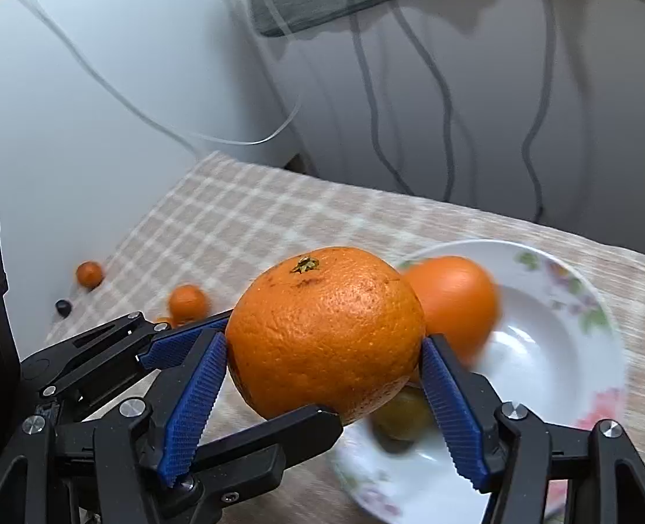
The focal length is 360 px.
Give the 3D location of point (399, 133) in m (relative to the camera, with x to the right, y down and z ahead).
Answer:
(0.113, -0.188, 0.497)

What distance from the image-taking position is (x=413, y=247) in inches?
10.94

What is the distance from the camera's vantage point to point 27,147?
12.42 inches

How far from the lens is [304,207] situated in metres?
0.351

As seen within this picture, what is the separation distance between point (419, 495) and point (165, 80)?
54.3cm

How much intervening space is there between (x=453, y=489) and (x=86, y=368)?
0.602 ft

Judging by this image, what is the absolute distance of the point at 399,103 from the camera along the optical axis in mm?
451

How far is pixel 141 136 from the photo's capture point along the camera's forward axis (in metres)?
0.435

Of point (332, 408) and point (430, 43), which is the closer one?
point (332, 408)

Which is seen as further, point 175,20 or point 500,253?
point 175,20

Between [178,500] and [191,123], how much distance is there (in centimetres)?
52.5

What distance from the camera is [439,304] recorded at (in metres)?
0.168

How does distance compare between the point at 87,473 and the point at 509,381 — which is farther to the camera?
the point at 509,381

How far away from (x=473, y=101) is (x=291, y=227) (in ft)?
0.881

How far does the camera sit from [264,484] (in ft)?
0.267

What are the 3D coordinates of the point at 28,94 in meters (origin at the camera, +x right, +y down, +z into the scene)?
(-0.358, -0.198, 0.291)

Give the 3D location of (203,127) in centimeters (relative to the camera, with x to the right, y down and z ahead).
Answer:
(-18.4, -20.6, 50.6)

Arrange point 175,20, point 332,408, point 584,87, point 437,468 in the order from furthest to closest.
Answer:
point 175,20
point 584,87
point 437,468
point 332,408

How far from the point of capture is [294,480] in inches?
7.67

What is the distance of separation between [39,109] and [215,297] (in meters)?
0.331

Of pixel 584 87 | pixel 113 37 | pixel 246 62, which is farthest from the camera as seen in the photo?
pixel 246 62

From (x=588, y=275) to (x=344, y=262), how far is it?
0.200 metres

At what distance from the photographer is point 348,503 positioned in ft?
0.577
